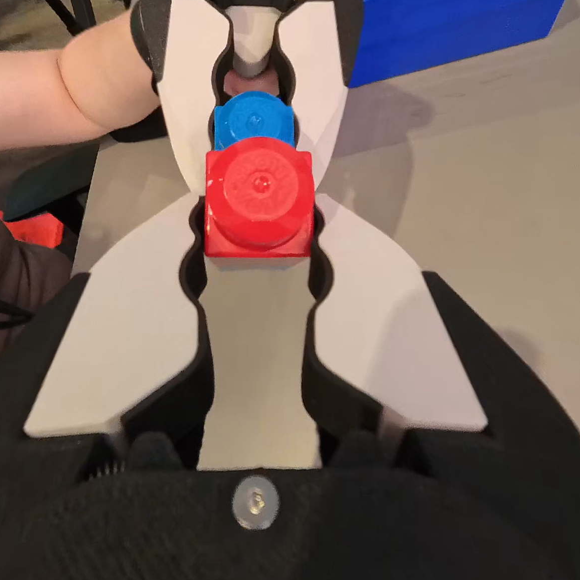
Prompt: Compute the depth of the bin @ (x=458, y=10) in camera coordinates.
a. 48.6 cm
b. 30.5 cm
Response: b. 30.5 cm

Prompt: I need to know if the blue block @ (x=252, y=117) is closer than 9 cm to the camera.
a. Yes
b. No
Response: b. No

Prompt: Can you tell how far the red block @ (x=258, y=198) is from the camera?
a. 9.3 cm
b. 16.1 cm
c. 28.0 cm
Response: a. 9.3 cm

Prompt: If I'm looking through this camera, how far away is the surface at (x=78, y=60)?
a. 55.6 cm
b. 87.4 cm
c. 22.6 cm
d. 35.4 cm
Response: d. 35.4 cm

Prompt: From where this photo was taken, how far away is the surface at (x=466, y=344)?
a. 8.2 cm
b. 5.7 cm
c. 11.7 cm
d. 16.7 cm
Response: a. 8.2 cm

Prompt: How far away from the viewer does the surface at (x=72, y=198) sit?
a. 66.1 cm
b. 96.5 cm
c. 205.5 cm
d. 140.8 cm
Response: a. 66.1 cm

